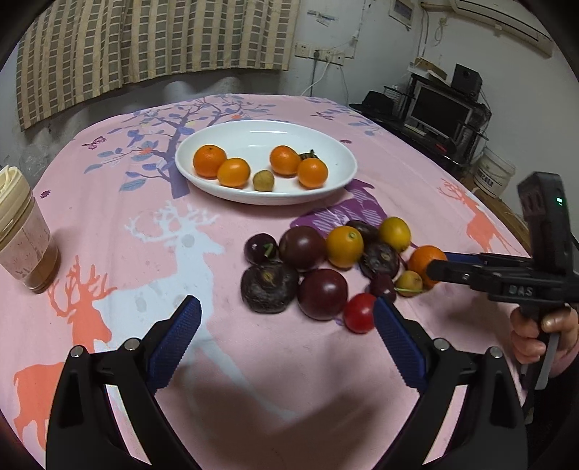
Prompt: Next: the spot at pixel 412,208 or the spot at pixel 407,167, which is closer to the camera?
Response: spot at pixel 412,208

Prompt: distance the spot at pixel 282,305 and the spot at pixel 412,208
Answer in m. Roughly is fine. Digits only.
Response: 0.26

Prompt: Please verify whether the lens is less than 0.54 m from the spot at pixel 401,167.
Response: Yes.

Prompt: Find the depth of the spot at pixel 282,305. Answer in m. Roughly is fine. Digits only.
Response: 0.16

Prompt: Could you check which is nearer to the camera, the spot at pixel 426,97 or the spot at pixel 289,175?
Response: spot at pixel 289,175

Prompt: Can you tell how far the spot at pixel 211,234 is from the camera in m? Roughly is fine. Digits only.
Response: 0.21

